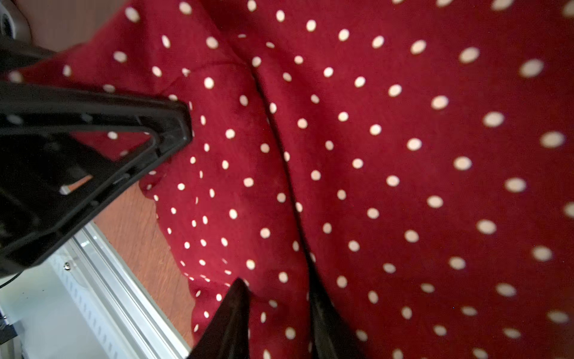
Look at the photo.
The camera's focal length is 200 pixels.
How far left or right, up or down, and forward or back must the fingertips move to reach the cloth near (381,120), in meters?
=> right: 0.036; up: 0.073; forward: 0.011
